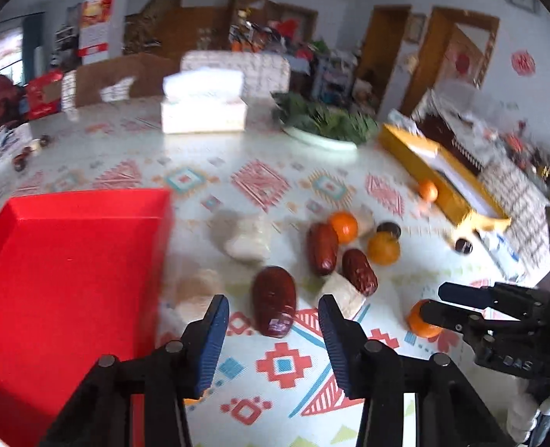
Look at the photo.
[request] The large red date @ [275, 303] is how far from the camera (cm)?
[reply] 14.6 centimeters
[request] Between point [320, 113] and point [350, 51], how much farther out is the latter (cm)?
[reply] 285.5 centimeters
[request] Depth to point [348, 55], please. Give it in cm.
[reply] 303.5 centimeters
